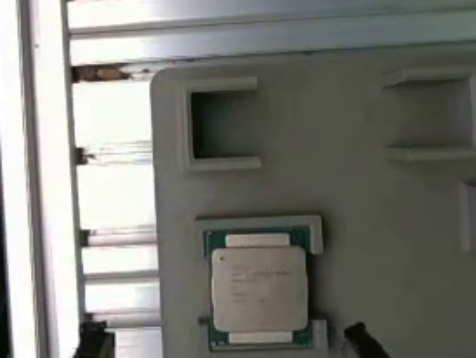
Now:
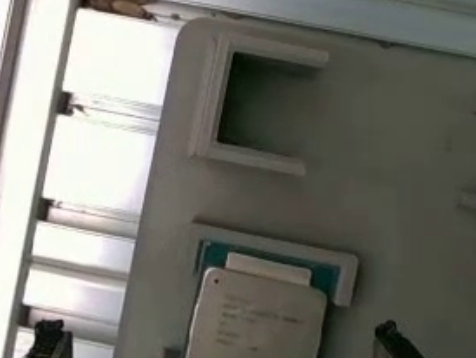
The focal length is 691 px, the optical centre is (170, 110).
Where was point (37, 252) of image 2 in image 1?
[88, 271]
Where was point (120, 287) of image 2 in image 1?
[155, 282]
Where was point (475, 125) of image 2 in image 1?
[387, 96]
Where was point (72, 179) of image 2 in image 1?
[100, 211]
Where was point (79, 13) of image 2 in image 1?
[74, 86]
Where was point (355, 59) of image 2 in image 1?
[284, 71]
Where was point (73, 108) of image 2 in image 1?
[87, 158]
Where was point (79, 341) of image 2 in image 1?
[133, 331]
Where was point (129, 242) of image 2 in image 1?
[153, 246]
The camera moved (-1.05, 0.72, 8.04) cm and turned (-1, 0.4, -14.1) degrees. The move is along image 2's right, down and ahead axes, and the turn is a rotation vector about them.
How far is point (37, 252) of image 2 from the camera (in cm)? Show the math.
Match in image 1: (88, 271)
Lens distortion: small
With the camera's turn undone = (88, 271) rotated by (1, -0.4, 14.1) degrees = (48, 233)
Parallax in y = 233 - 252 = -19 px
Pixels from centre = 233 - 110 = 123 px
Depth = (focal length × move down - pixels from centre × move ahead) / parallax = (691 × 0.72 - 123 × 8.04) / (-19) = (497.52 - 988.92) / (-19) = -491.4 / (-19) = 25.9 cm
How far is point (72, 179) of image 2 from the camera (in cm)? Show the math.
Match in image 1: (100, 211)
Lens distortion: small
With the camera's turn undone = (100, 211) rotated by (1, -0.4, 14.1) degrees = (74, 178)
Parallax in x = 74 - 72 = 2 px, too small to triangulate
Estimated depth ≈ 25.3 cm
